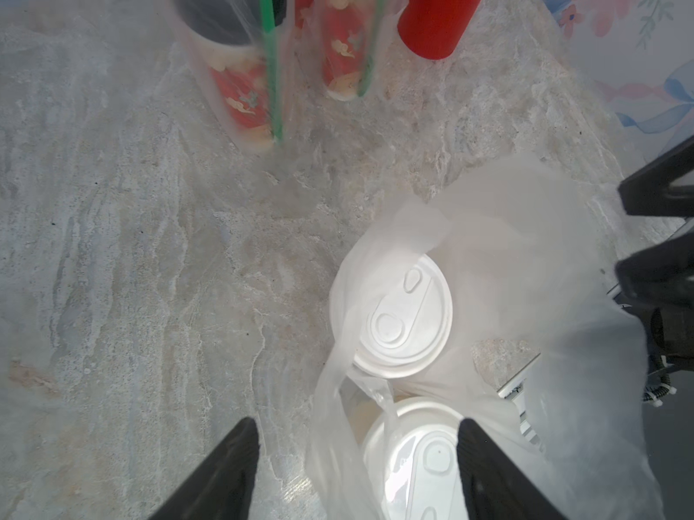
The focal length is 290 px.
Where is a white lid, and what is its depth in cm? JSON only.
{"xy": [404, 333], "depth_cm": 19.3}
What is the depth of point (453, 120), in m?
0.45
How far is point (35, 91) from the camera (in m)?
0.34
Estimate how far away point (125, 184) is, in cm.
34.2
